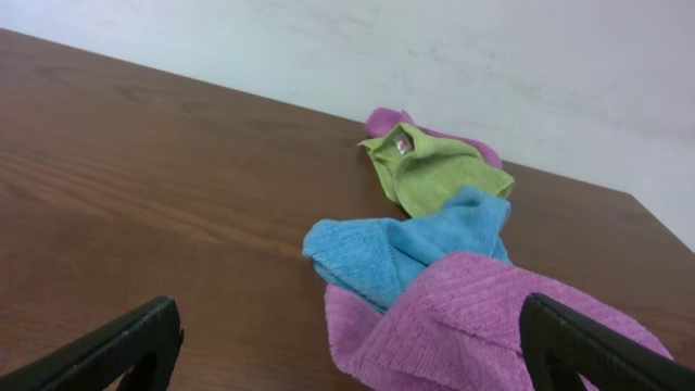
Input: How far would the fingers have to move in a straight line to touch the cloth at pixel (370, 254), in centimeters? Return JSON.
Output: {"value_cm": 19.2}
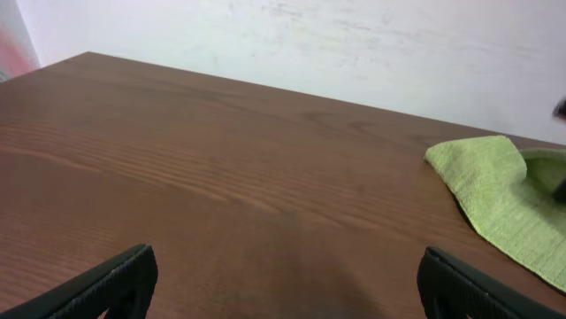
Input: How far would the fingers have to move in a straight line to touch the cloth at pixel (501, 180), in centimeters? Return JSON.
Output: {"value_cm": 40.9}
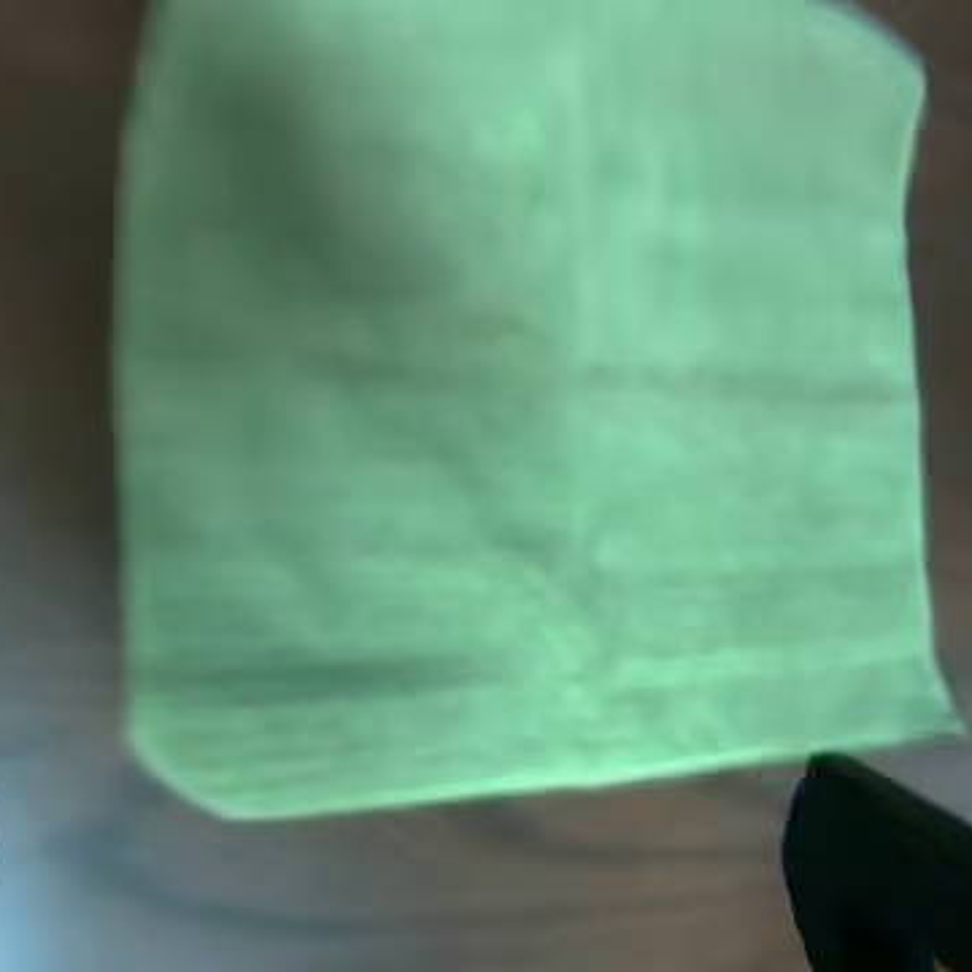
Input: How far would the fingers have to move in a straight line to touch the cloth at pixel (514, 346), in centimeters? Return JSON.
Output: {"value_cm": 22.1}
